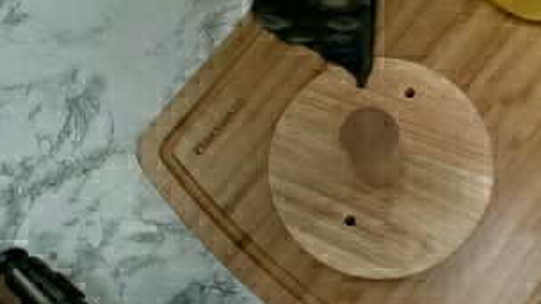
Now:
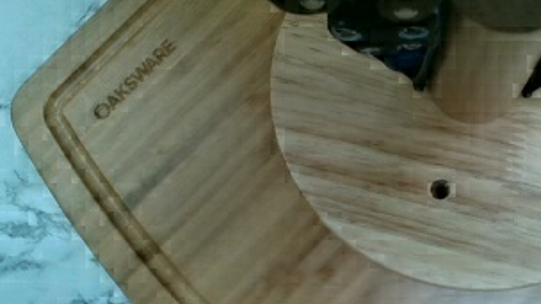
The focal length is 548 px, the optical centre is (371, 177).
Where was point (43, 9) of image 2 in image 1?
[145, 80]
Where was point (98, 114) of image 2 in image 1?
[198, 151]
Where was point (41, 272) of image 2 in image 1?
[164, 266]
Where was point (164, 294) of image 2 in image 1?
[258, 269]
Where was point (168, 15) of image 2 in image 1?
[239, 79]
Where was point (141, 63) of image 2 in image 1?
[224, 114]
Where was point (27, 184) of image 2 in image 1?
[147, 204]
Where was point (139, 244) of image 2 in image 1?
[236, 237]
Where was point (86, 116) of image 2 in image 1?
[190, 153]
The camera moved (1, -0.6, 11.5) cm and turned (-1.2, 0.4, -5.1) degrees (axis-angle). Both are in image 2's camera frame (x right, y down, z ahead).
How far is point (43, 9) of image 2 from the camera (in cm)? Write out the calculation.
In image 1: (145, 80)
Lens distortion: small
Without the rotation = (145, 80) rotated by (1.2, -0.4, 5.1) degrees = (150, 48)
Parallax in x = 150 − 43 = 107 px
Pixels from centre = 150 − 371 = -221 px
Depth = (focal length × move right − pixels from centre × move ahead) / parallax = (548 × 1 − (-221) × 11.5) / 107 = (548 − (-2541.5)) / 107 = 3089.5 / 107 = 28.9 cm
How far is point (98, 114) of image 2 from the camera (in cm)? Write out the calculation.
In image 1: (198, 151)
Lens distortion: small
Without the rotation = (198, 151) rotated by (1.2, -0.4, 5.1) degrees = (197, 124)
Parallax in x = 197 − 98 = 99 px
Pixels from centre = 197 − 371 = -174 px
Depth = (focal length × move right − pixels from centre × move ahead) / parallax = (548 × 1 − (-174) × 11.5) / 99 = (548 − (-2001)) / 99 = 2549 / 99 = 25.7 cm
